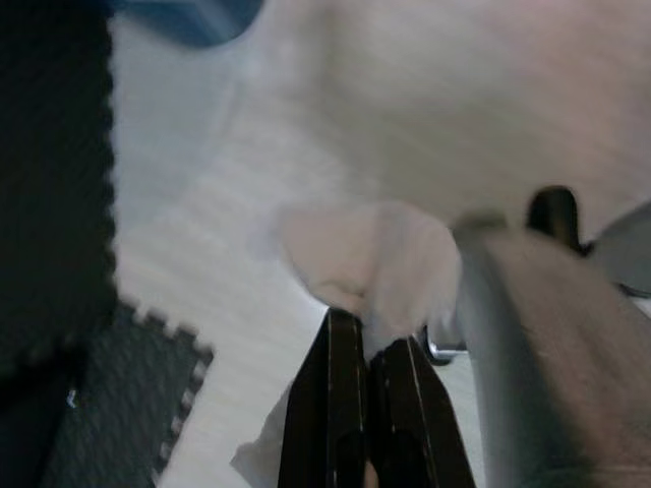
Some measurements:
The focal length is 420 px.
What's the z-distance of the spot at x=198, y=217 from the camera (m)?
0.63 meters

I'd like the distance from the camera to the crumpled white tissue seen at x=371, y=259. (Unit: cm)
11 centimeters

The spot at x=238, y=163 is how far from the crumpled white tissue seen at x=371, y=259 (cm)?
53 centimeters

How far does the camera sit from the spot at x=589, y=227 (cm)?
55 centimeters

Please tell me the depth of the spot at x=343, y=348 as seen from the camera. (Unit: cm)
8 centimeters

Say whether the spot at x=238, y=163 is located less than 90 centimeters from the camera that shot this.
Yes

